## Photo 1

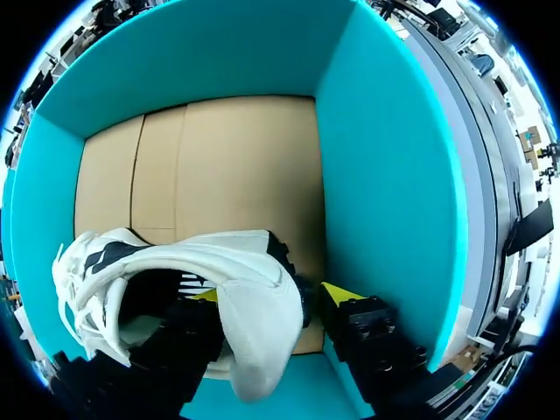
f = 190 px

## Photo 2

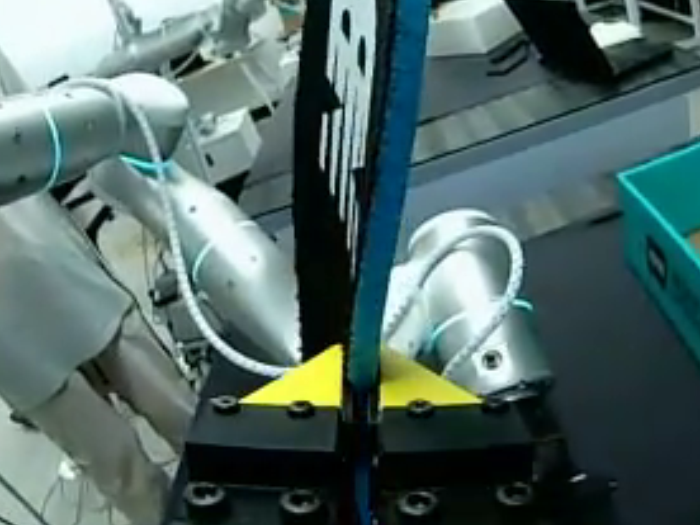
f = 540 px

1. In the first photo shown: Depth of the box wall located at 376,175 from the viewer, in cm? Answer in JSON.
{"result_cm": 8.6}
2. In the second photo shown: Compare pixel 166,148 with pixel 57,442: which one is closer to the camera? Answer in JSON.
{"result": "pixel 166,148"}
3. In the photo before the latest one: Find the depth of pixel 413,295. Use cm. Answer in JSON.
{"result_cm": 5.6}
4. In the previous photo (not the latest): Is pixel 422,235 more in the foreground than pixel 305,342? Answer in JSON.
{"result": true}
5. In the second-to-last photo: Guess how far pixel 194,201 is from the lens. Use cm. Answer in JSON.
{"result_cm": 16.2}
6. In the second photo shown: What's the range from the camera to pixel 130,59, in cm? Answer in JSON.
{"result_cm": 161.0}
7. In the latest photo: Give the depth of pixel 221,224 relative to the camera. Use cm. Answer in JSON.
{"result_cm": 58.0}
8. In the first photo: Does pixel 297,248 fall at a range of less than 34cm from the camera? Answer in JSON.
{"result": true}
